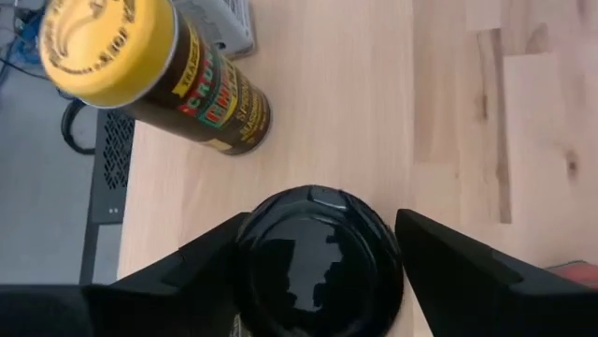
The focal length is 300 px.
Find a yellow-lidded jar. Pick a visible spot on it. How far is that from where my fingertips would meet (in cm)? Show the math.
Where the fingertips would meet: pixel (329, 224), depth ≈ 11.0 cm
Yellow-lidded jar: pixel (153, 76), depth ≈ 10.3 cm
Ahead = object depth − fingertip depth = 10.3 − 11.0 = -0.7 cm
Right of the fingertips ≈ -6.1 cm
Down from the fingertips ≈ -5.2 cm
Distance = √(ahead² + right² + down²) = √((-0.7)² + (-6.1)² + (-5.2)²) = 8.0 cm
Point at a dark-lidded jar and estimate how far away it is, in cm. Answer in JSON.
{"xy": [318, 262], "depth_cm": 7.3}
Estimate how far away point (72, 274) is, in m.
1.274
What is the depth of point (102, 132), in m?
0.604
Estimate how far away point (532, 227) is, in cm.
27.5
